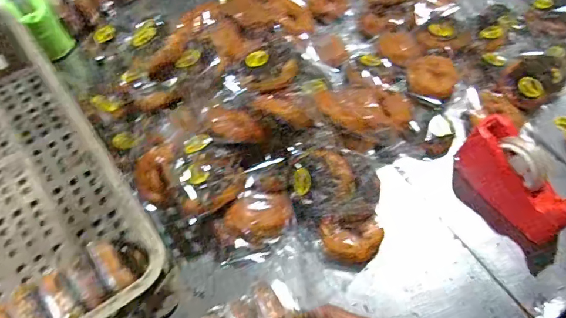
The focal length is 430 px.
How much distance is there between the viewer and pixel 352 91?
75.8 centimetres

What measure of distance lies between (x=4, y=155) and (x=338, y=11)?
724 millimetres

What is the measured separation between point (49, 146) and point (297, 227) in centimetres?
46.8

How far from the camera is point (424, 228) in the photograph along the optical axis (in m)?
0.712

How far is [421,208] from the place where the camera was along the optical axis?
73.1 centimetres

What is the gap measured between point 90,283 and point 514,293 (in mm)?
606

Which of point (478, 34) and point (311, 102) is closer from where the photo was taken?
point (311, 102)

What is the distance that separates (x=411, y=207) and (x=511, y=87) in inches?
12.25

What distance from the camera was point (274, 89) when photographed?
2.347 feet

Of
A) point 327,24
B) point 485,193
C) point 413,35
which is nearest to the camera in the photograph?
point 485,193

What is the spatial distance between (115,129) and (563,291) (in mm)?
767

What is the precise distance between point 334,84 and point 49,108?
0.535 meters

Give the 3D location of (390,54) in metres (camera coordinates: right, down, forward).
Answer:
(0.221, -0.216, 0.878)

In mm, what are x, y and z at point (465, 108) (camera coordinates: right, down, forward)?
(338, -93, 782)

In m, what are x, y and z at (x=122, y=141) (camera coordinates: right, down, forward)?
(-0.273, -0.030, 0.754)

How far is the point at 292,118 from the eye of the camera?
66.5 centimetres

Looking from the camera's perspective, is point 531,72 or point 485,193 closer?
point 485,193

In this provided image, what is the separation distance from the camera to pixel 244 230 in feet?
2.150

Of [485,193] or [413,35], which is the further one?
[413,35]

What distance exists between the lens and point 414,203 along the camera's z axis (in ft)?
2.404

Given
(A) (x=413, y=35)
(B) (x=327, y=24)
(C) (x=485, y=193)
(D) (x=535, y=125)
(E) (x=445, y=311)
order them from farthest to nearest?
(B) (x=327, y=24) > (A) (x=413, y=35) > (D) (x=535, y=125) > (C) (x=485, y=193) > (E) (x=445, y=311)

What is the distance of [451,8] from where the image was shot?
89.9 cm

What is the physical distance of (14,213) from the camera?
0.726 m
